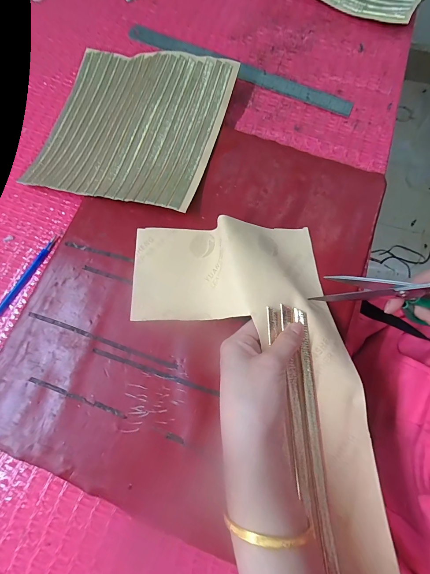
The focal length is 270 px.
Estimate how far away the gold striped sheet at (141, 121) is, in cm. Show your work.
Opposite edges: (18, 181), (238, 64)
Physical size ≈ 29.7 cm
Apparent size = √((238 - 18)² + (181 - 64)²) = 249 px
Distance from the camera = focal length × physical size / apparent size = 270 × 29.7 / 249 = 32.2 cm
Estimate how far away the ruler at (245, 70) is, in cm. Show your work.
Opposite edges: (129, 31), (351, 110)
Physical size ≈ 30.9 cm
Apparent size = √((351 - 129)² + (110 - 31)²) = 236 px
Distance from the camera = focal length × physical size / apparent size = 270 × 30.9 / 236 = 35.4 cm
